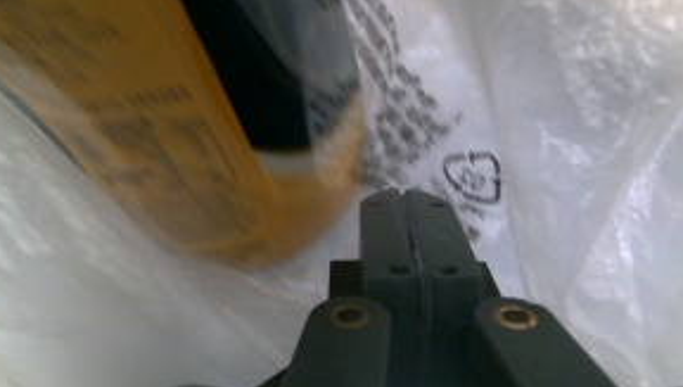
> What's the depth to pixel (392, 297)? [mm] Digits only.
78
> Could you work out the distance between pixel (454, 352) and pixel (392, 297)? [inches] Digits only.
0.5
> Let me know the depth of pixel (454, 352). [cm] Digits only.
7.7
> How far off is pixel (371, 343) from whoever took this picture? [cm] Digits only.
6.5
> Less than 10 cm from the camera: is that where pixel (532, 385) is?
Yep.
